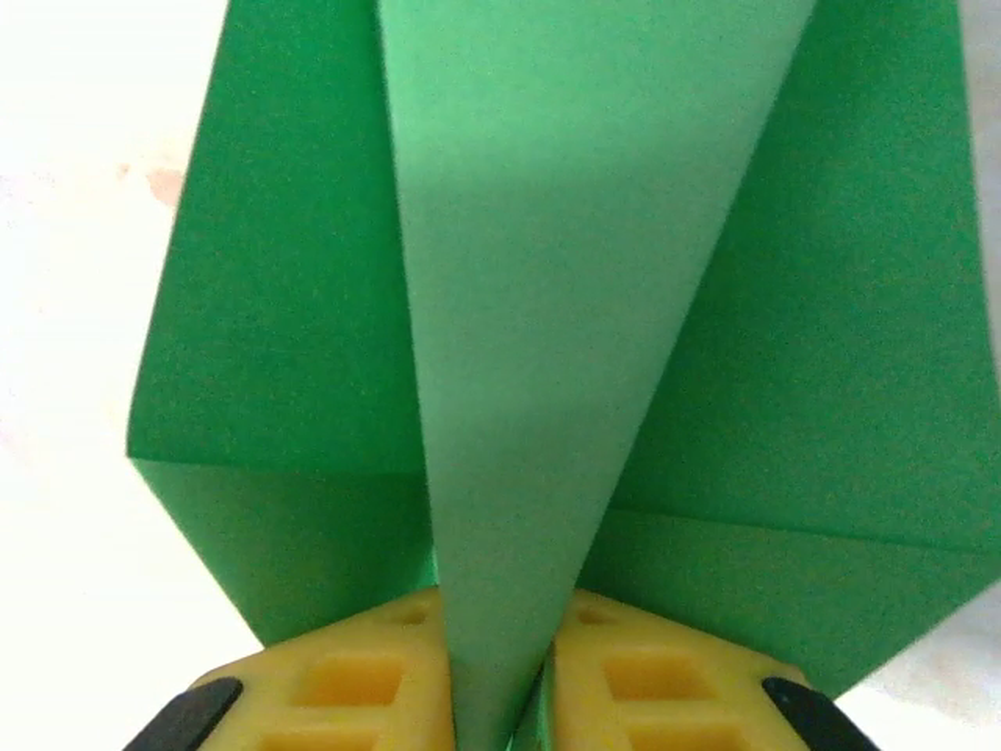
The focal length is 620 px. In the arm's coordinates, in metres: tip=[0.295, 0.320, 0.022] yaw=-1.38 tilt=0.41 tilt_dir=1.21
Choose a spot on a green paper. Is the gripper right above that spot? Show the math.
Green paper: pixel (832, 606)
Spot straight below the gripper: (504, 614)
Error right in the picture ~ 0.041 m
Error up in the picture ~ 0.019 m
Picture right, in the arm's axes = (cos(yaw), sin(yaw)) = (cos(-1.38), sin(-1.38)) = (0.190, -0.982)
Picture up, in the arm's axes = (-sin(yaw), cos(yaw)) = (0.982, 0.190)
Move = error right * picture right + error up * picture up = 0.041 * (0.190, -0.982) + 0.019 * (0.982, 0.190) = (0.026, -0.037) m
Target = tip + move = (0.295, 0.320) + (0.026, -0.037) = (0.321, 0.283) m
Distance to move = sqrt(0.026**2 + (-0.037)**2) = 0.045 m
Lined up (within 0.02 m)? 0.045 >= 0.02, so no
